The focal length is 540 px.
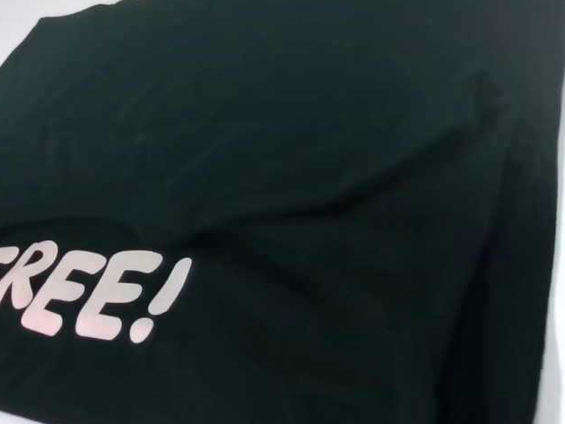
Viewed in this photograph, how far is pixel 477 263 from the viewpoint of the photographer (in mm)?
242

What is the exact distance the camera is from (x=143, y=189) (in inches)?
14.15

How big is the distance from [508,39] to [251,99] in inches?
6.63

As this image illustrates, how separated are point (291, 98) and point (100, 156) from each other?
14.8 cm

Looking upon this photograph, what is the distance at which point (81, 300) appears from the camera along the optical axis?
1.022 feet

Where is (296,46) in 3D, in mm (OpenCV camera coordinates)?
(10, -124, 407)

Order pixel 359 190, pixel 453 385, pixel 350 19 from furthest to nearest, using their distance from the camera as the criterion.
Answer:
1. pixel 350 19
2. pixel 359 190
3. pixel 453 385

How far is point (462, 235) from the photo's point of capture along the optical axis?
0.829ft

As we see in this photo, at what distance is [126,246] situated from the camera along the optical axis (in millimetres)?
329

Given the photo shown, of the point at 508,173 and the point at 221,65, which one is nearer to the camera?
the point at 508,173

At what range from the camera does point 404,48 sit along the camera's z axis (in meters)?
0.359

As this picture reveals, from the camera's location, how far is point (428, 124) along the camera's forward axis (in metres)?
0.305

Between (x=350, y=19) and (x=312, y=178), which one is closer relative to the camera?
(x=312, y=178)

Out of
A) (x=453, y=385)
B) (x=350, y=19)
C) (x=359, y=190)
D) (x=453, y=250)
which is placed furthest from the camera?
(x=350, y=19)

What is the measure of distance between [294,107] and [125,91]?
169 millimetres

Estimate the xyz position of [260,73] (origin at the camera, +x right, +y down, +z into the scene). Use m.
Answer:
(-0.016, -0.102, 0.400)

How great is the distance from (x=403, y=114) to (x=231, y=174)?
0.110m

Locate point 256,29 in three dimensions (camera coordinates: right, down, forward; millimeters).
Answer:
(-22, -149, 446)

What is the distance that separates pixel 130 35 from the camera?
519 millimetres

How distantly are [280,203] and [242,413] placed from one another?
118mm

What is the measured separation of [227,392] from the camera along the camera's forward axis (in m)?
0.243

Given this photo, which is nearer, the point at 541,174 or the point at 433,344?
the point at 433,344

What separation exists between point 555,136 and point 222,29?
0.961 feet
